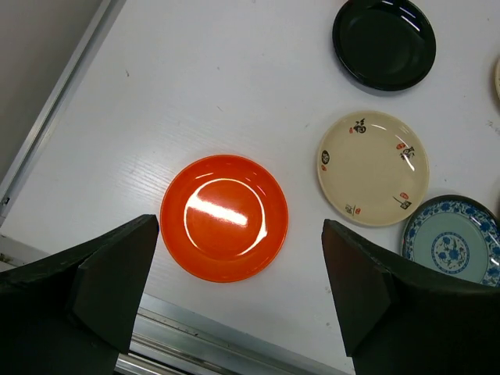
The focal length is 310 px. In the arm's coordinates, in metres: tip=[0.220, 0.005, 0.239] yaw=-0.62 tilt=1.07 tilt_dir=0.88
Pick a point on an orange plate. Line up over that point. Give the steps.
Orange plate: at (224, 212)
Spot straight below the gripper: (221, 237)
Error right in the picture ≈ 0.002 m
Error up in the picture ≈ 0.030 m
Picture right, in the arm's axes = (cos(yaw), sin(yaw)) = (cos(-0.62), sin(-0.62)) = (0.814, -0.581)
Picture up, in the arm's axes = (-sin(yaw), cos(yaw)) = (0.581, 0.814)
Move = error right × picture right + error up × picture up = 0.002 × (0.814, -0.581) + 0.030 × (0.581, 0.814) = (0.019, 0.023) m
Goal = tip + move = (0.220, 0.005) + (0.019, 0.023) = (0.239, 0.028) m
Distance to move = √(0.019² + 0.023²) = 0.030 m
Already lined up (within 0.02 m)? 0.030 ≥ 0.02, so no
